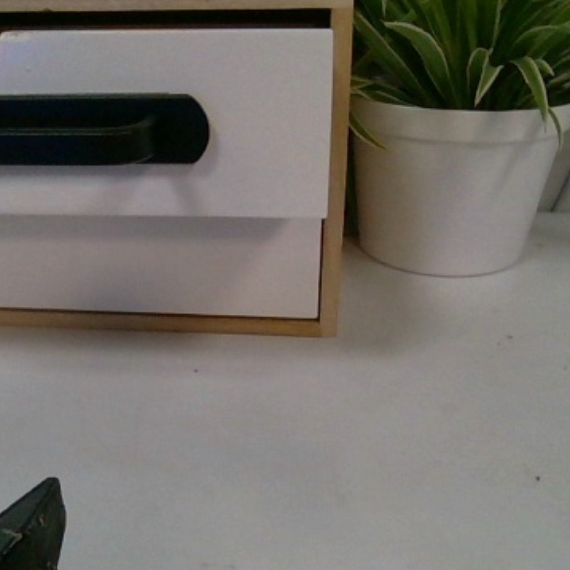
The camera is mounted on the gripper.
Prompt: Can you estimate how wide the white pot at pixel (454, 183) actually is?
Response: 6 inches

Prompt: How far are the striped plant at pixel (451, 34) and the white pot at pixel (454, 183) from each other?
Response: 4 inches

